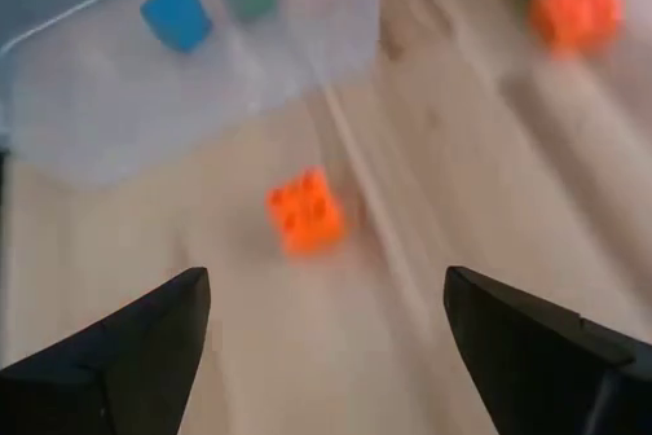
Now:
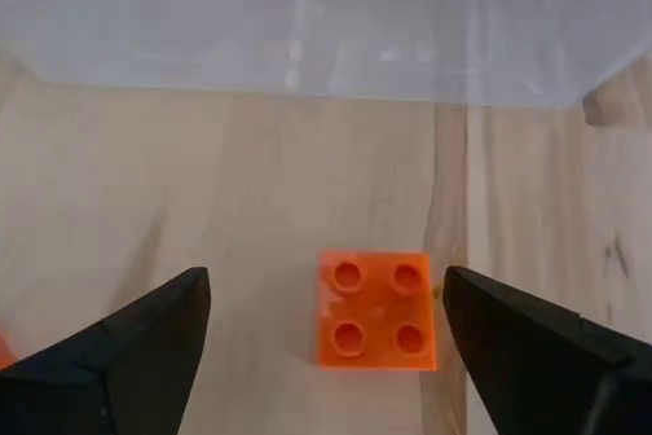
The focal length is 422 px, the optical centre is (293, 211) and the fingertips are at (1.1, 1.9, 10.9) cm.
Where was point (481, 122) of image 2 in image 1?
[332, 89]
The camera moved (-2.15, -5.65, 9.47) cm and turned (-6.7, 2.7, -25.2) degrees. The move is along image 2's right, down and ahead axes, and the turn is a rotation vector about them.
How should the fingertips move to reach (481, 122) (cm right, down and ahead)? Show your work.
Same point in image 1: (332, 89)
Lens distortion: small
Without the rotation = (332, 89) rotated by (6.7, -2.7, 25.2) degrees = (374, 61)
Shift in x = 374 - 481 = -107 px
Pixels from centre = 374 - 293 = 81 px
Depth = (focal length × move right - pixels from centre × move ahead) / shift = (422 × (-2.15) - 81 × 9.47) / (-107) = (-907.3 - 767.07) / (-107) = -1674.37 / (-107) = 15.6 cm
Right of the camera = (x - centre x) × depth / focal length = (481 - 293) × 15.6 / 422 = 6.9 cm
Down from the camera = (y - centre y) × depth / focal length = (122 - 211) × 15.6 / 422 = -3.3 cm
From the fingertips = (right, down, depth) - fingertips = (6.9, -3.3, 15.6) - (1.1, 1.9, 10.9) = (5.8, -5.2, 4.7) cm
Would the fingertips close on that exact spot? no
